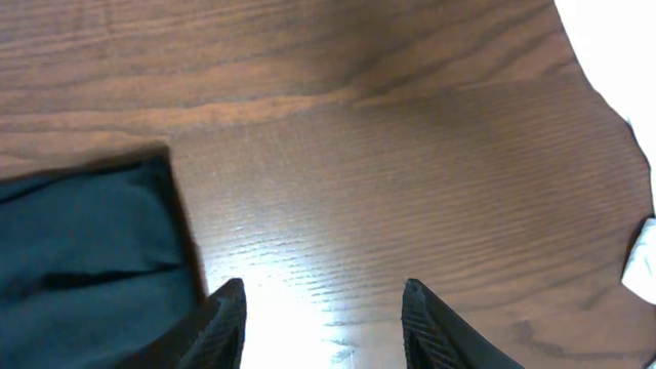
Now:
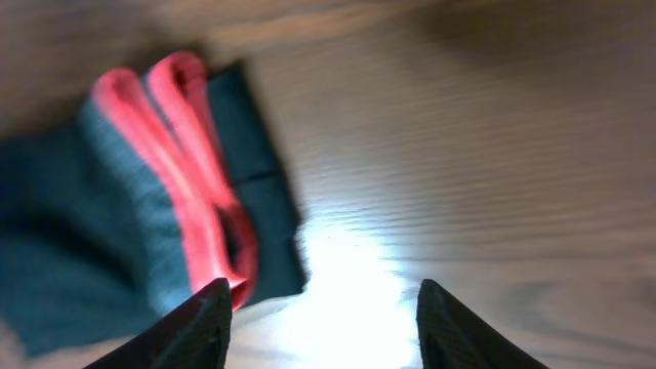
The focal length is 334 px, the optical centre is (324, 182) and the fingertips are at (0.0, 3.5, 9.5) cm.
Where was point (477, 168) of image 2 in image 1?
[383, 237]
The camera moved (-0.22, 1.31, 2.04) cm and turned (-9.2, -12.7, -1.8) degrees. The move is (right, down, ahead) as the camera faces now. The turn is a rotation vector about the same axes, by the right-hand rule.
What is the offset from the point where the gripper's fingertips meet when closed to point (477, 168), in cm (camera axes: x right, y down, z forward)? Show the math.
Match in image 1: (383, 237)
Lens distortion: small
Without the rotation = (383, 237) rotated by (9.2, 12.7, 1.8) degrees = (461, 188)
Shift in y = 188 - 168 = 20 px
Pixels from centre = 188 - 182 = 6 px
Depth = (focal length × move down - pixels from centre × move ahead) / shift = (334 × 1.31 - 6 × 2.04) / 20 = (437.54 - 12.24) / 20 = 425.3 / 20 = 21.3 cm
Right of the camera = (x - centre x) × depth / focal length = (477 - 324) × 21.3 / 334 = 9.8 cm
Down from the camera = (y - centre y) × depth / focal length = (168 - 182) × 21.3 / 334 = -0.9 cm
From the fingertips = (right, down, depth) - fingertips = (9.8, -0.9, 21.3) - (0.0, 3.5, 9.5) = (9.8, -4.4, 11.8) cm
Between the fingers? no
